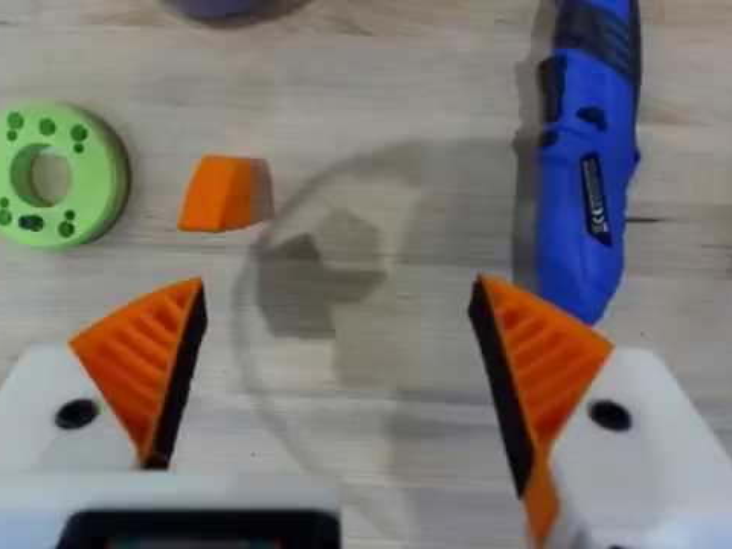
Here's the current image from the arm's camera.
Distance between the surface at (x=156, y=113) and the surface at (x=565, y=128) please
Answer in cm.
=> Roughly 24.1 centimetres in a straight line.
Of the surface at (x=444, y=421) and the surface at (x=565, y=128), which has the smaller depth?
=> Pretty sure it's the surface at (x=565, y=128).
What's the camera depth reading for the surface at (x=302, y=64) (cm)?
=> Roughly 33.8 centimetres from the viewpoint.
